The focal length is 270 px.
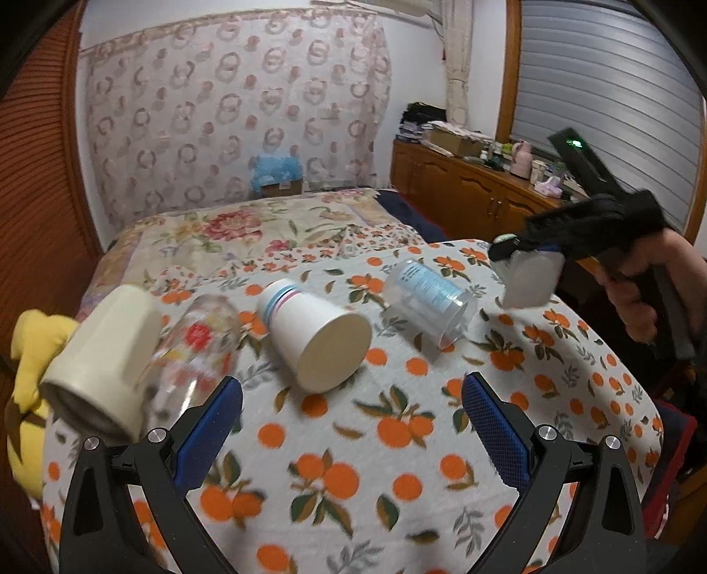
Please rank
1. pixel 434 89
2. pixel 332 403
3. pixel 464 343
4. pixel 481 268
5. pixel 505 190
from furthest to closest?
pixel 434 89 > pixel 505 190 > pixel 481 268 > pixel 464 343 > pixel 332 403

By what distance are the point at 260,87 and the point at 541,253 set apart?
2031 millimetres

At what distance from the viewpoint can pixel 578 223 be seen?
0.144 metres

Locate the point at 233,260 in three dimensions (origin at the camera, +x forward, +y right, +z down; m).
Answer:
(0.829, -0.396, -0.130)

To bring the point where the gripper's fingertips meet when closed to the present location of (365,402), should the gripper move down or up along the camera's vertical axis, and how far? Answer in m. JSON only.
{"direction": "down", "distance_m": 0.046}

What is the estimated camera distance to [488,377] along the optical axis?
227 millimetres

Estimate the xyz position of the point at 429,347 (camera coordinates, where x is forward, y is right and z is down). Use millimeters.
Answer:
(253, 74, 46)

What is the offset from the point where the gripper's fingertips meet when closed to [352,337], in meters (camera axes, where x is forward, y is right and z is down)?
(0.068, 0.000, -0.008)

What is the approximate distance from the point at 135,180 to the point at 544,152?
284.7cm

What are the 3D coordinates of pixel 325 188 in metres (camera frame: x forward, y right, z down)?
(2.034, -0.222, -0.893)

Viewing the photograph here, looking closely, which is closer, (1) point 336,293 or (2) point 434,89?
(1) point 336,293

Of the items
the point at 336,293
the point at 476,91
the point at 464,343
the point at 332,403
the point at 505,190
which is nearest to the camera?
the point at 332,403

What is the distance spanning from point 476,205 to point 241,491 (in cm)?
168.8

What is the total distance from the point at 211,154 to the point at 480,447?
210.2 centimetres

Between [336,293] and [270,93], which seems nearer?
[336,293]

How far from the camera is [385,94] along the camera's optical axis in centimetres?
169.3

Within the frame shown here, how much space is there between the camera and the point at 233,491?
0.138m

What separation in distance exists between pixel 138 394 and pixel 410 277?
10.03 inches

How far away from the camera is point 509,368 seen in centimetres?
23.5

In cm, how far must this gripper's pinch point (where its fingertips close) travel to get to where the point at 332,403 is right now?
8.7

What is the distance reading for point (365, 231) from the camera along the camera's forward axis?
1.040 metres

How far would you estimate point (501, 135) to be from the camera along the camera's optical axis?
1.461 m

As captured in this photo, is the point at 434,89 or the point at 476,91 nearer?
the point at 476,91

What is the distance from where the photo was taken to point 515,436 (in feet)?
0.216

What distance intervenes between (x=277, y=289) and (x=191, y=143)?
6.346 ft

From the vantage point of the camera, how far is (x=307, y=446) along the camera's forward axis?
17.4 cm

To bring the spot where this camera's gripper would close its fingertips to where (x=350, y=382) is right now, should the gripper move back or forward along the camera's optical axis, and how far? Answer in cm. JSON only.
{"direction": "forward", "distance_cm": 8.9}
